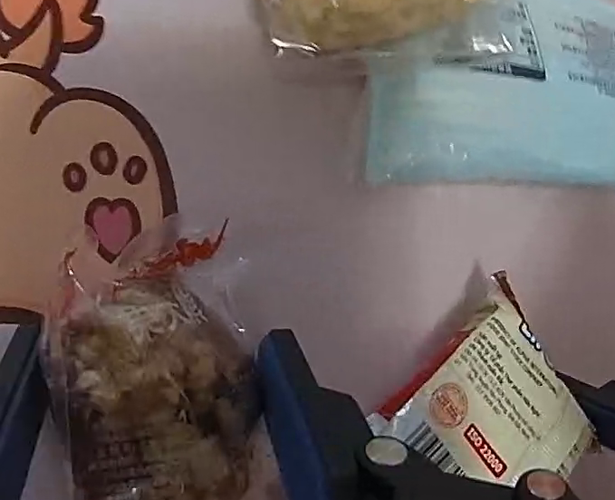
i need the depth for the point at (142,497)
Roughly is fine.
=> 91 mm
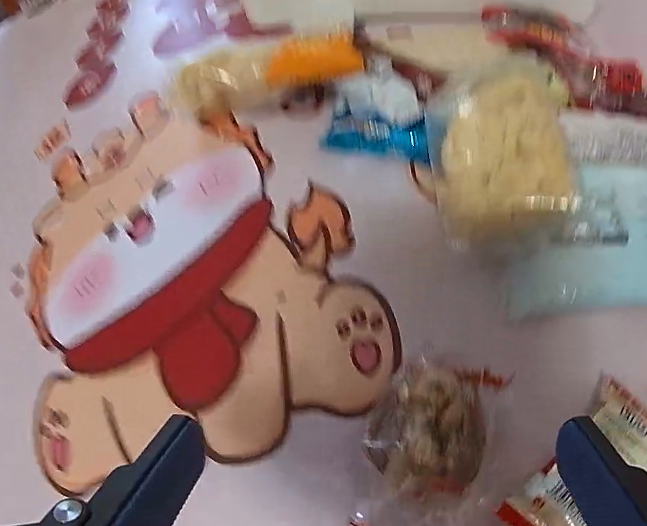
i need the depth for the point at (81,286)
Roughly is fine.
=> 224 mm
